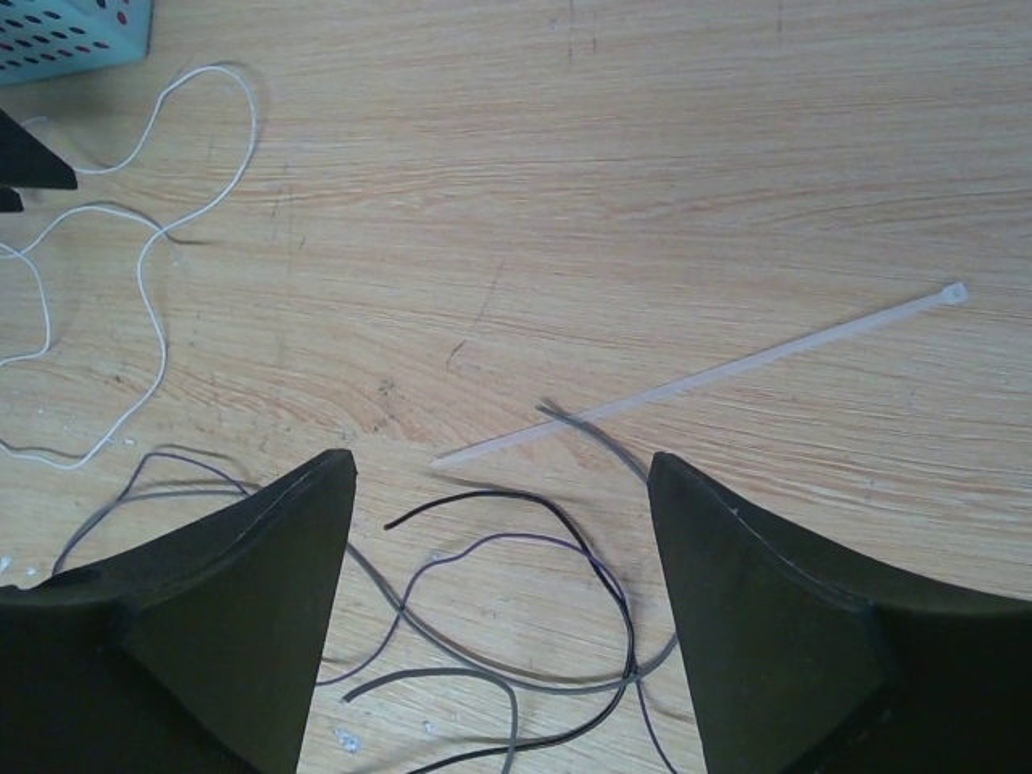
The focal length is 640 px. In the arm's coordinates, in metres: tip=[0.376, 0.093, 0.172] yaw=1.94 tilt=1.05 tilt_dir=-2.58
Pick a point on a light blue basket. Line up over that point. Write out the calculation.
Light blue basket: at (52, 39)
Spot straight below the gripper: (619, 475)
Offset right in the image ≈ -0.335 m
Offset up in the image ≈ 0.269 m
Image right, in the arm's axes = (cos(yaw), sin(yaw)) = (cos(1.94), sin(1.94)) = (-0.361, 0.933)
Image up, in the arm's axes = (-sin(yaw), cos(yaw)) = (-0.933, -0.361)
Move = offset right · image right + offset up · image up = -0.335 · (-0.361, 0.933) + 0.269 · (-0.933, -0.361) = (-0.130, -0.410) m
Target = tip + move = (0.376, 0.093) + (-0.130, -0.410) = (0.246, -0.317) m
Distance to move = √((-0.130)² + (-0.410)²) = 0.430 m
Lined up before moving (within 0.02 m)? 0.430 ≥ 0.02, so no
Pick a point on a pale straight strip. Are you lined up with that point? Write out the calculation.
Pale straight strip: at (955, 294)
Spot straight below the gripper: (619, 475)
Offset right in the image ≈ 0.144 m
Offset up in the image ≈ 0.074 m
Image right, in the arm's axes = (cos(yaw), sin(yaw)) = (cos(1.94), sin(1.94)) = (-0.361, 0.933)
Image up, in the arm's axes = (-sin(yaw), cos(yaw)) = (-0.933, -0.361)
Move = offset right · image right + offset up · image up = 0.144 · (-0.361, 0.933) + 0.074 · (-0.933, -0.361) = (-0.121, 0.108) m
Target = tip + move = (0.376, 0.093) + (-0.121, 0.108) = (0.255, 0.201) m
Distance to move = √((-0.121)² + 0.108²) = 0.162 m
Lined up (within 0.02 m)? 0.162 ≥ 0.02, so no
